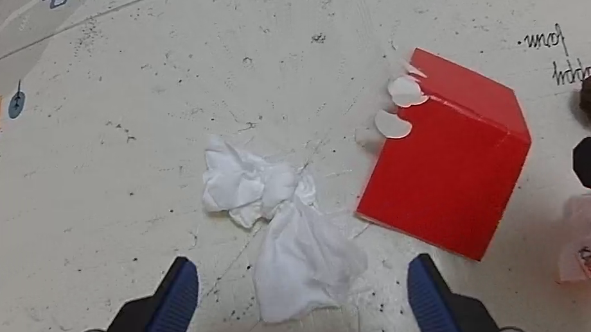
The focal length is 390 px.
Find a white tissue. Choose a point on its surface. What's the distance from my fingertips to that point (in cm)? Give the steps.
Where the fingertips would meet: at (301, 266), depth ≈ 13.1 cm
White tissue: at (308, 267), depth ≈ 21.8 cm
Forward = object depth - fingertip depth = 21.8 - 13.1 = 8.7 cm
Right of the fingertips ≈ 0.4 cm
Down from the fingertips ≈ 2.4 cm
Distance = √(forward² + right² + down²) = √(8.7² + 0.4² + 2.4²) = 9.0 cm
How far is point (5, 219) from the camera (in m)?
0.26
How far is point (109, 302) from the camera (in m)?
0.23
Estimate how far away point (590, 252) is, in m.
0.19
